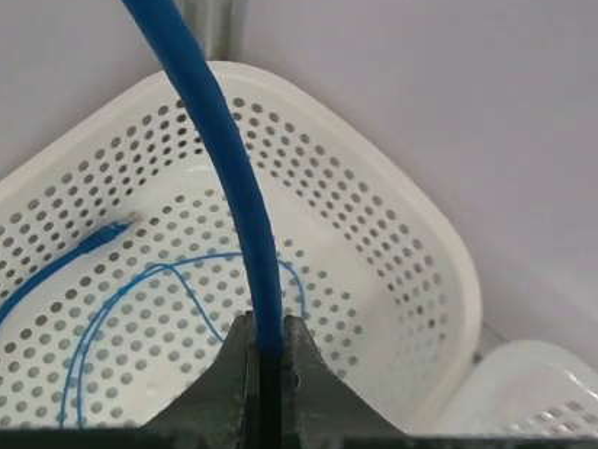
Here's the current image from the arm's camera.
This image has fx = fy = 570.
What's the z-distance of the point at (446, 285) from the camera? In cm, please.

The depth is 31.8 cm.

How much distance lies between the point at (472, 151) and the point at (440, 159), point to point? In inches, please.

Best guess: 0.9 in.

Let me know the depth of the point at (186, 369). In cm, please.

Depth: 34.1 cm.

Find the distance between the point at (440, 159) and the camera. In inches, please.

The camera is 11.9 in from the point at (440, 159).

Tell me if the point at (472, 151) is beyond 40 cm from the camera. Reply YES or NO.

NO

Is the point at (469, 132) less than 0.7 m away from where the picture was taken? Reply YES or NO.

YES

